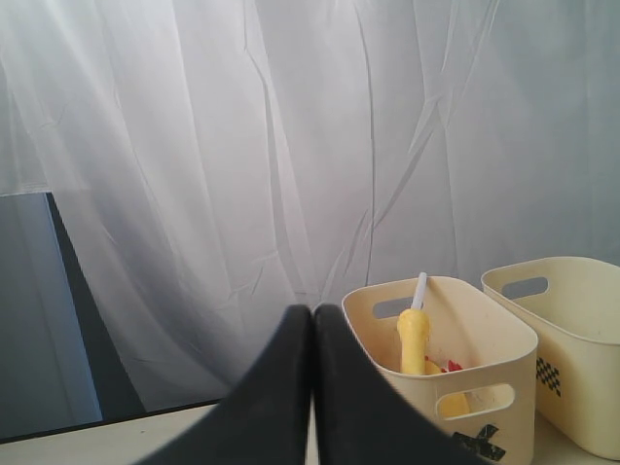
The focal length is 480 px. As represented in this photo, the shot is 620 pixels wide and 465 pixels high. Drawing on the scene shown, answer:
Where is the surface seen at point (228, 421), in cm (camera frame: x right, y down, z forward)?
(-1.2, 2.7, 7.1)

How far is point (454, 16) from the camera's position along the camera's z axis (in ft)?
2.486

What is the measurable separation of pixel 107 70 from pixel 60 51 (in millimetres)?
78

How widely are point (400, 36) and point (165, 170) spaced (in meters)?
0.439

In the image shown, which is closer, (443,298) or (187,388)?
(443,298)

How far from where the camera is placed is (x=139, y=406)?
1053mm

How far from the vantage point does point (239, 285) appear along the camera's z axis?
85.9 centimetres

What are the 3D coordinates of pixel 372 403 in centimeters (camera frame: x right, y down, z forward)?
(1.0, 2.6, 7.6)

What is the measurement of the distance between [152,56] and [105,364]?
25.33 inches

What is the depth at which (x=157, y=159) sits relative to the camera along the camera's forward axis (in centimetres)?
78.5

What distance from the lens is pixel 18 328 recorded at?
1.000 metres

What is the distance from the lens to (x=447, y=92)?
0.787m

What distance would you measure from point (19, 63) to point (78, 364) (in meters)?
0.611

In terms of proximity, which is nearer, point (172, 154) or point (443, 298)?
point (443, 298)

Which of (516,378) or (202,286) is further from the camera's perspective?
(202,286)

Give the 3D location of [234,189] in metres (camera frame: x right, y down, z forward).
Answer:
(-0.128, -0.073, 0.801)

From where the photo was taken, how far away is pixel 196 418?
698 millimetres

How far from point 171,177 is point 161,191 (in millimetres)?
31

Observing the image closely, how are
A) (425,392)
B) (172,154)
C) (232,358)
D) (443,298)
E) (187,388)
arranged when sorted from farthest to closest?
(187,388) > (232,358) > (172,154) > (443,298) > (425,392)

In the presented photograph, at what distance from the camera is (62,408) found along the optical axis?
3.493 ft

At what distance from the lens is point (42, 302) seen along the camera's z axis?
0.984 m

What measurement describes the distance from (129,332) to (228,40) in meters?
0.592

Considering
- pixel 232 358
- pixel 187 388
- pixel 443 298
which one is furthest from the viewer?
pixel 187 388
